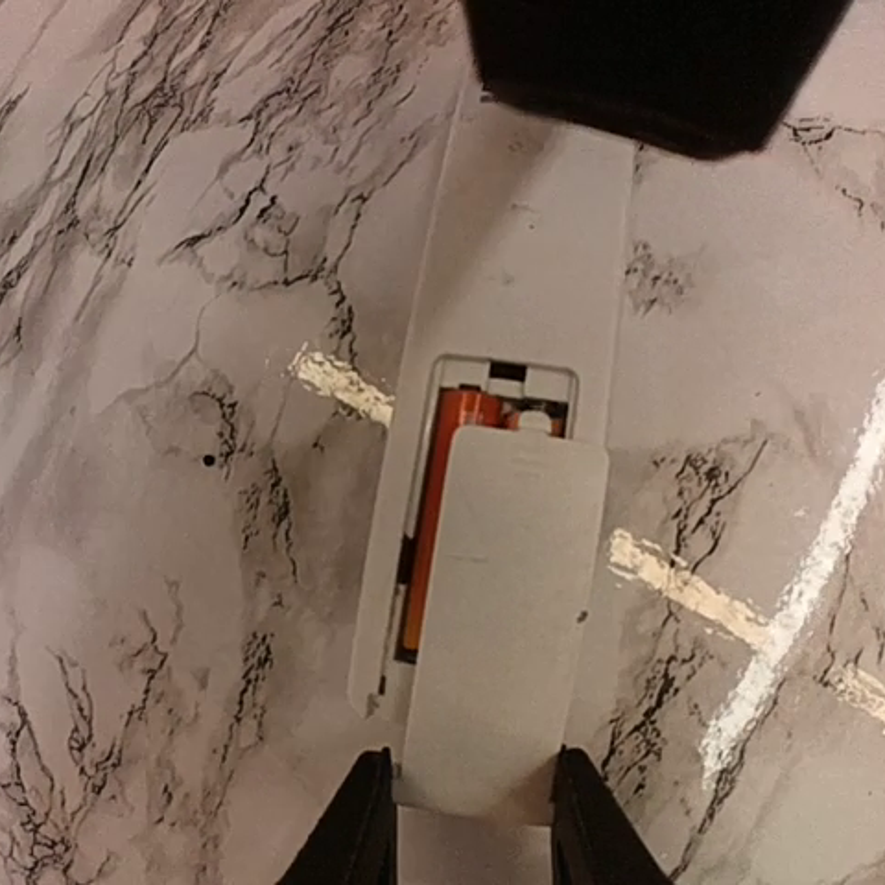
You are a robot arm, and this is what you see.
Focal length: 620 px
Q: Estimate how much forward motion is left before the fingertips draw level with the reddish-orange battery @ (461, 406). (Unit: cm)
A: 3.1cm
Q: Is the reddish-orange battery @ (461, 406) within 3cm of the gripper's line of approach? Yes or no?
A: no
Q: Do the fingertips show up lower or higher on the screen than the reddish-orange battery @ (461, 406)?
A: lower
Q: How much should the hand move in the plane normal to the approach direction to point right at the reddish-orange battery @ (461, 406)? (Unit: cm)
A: left 0.2cm / up 5.3cm
